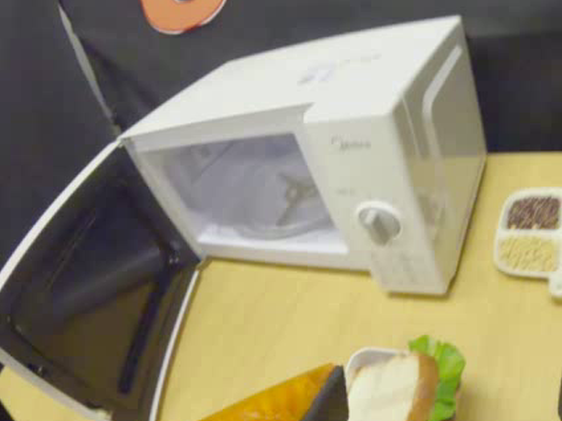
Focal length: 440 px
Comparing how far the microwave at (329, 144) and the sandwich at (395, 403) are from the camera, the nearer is the sandwich.
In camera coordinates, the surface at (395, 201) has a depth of 36.0 cm.
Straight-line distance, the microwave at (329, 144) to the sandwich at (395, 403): 23.1 cm.
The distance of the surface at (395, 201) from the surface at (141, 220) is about 38.7 cm.
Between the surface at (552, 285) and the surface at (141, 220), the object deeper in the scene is the surface at (141, 220).
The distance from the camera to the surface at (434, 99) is 38.1 cm.
